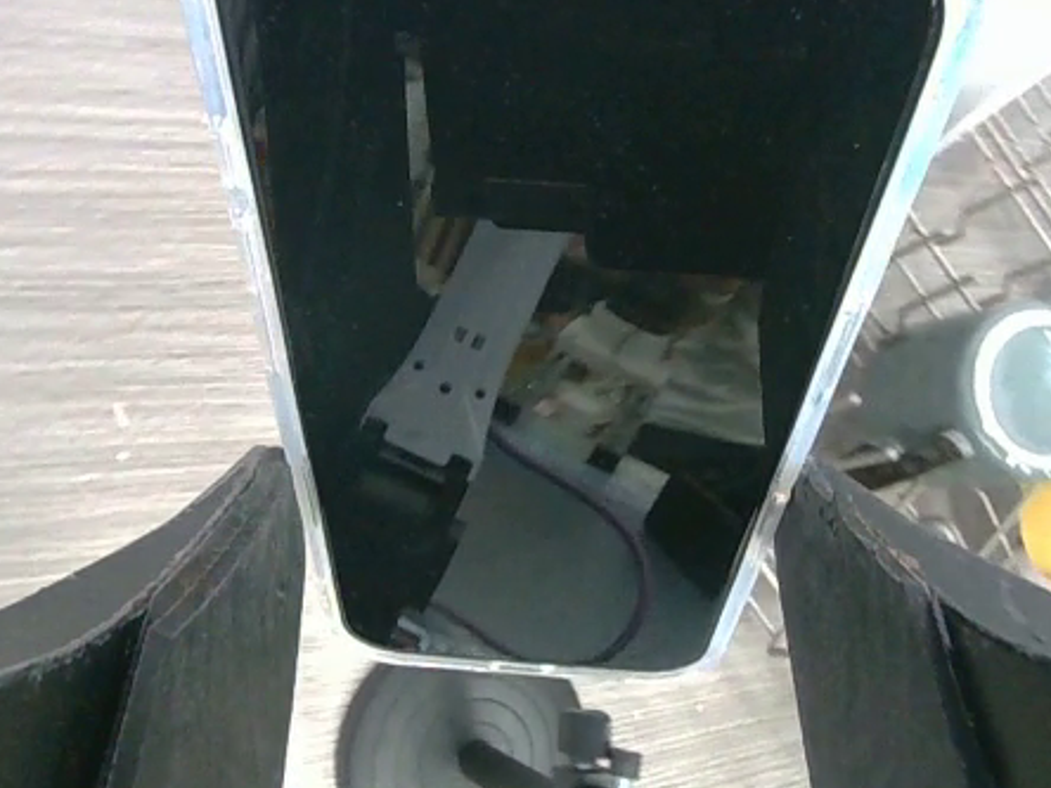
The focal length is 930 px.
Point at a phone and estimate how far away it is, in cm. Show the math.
Location: (581, 95)
Endpoints: (233, 214), (881, 273)
Span in pixels = √((881 − 233)² + (273 − 214)²) = 651 px
Physical span ≈ 7.4 cm
Distance = focal length × physical span ÷ span in pixels = 930 × 7.4 ÷ 651 = 10.6 cm
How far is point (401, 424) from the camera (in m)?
0.131
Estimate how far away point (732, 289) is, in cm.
11.3
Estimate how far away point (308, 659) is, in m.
0.399
